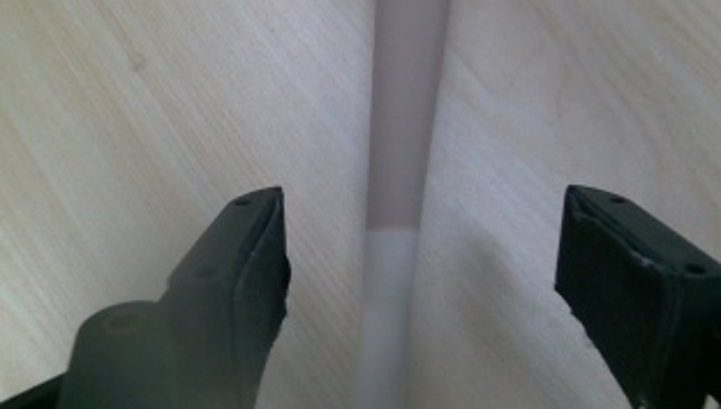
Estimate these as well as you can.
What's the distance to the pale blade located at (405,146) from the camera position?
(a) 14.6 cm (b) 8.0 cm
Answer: (a)
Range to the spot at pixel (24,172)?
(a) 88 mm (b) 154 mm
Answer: (b)
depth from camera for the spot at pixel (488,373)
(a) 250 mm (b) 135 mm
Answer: (b)
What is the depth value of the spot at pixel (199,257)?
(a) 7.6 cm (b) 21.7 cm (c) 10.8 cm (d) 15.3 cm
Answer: (a)
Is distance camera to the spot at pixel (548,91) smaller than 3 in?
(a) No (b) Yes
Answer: (a)
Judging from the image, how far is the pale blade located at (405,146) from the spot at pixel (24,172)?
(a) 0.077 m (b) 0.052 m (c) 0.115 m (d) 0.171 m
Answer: (c)
